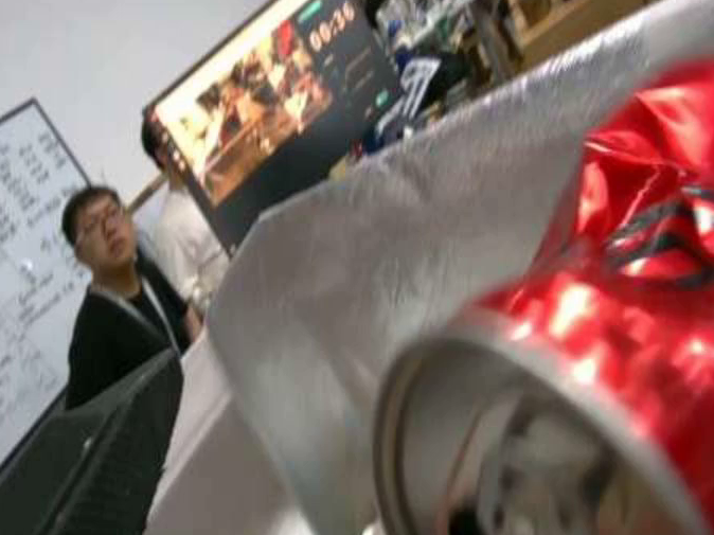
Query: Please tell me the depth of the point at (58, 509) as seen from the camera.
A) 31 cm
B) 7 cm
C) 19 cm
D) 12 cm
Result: B) 7 cm
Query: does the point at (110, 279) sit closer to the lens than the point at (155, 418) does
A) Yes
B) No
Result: B) No
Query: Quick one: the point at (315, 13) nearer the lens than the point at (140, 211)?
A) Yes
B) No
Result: A) Yes
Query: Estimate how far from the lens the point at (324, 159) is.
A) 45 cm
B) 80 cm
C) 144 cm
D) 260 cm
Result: C) 144 cm
